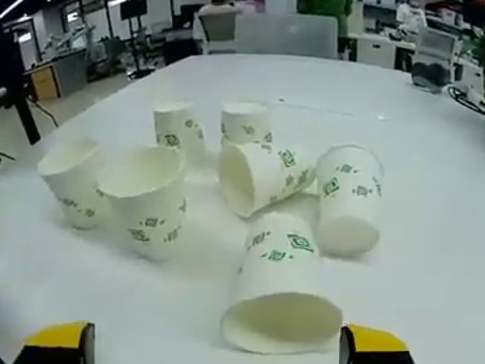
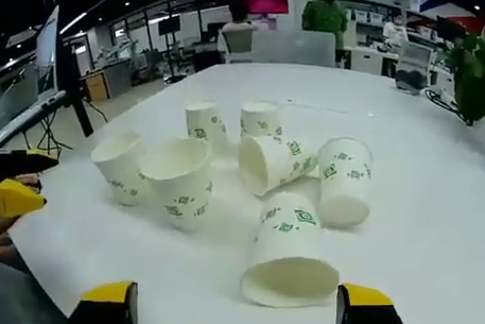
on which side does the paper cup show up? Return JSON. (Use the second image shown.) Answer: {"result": "left"}
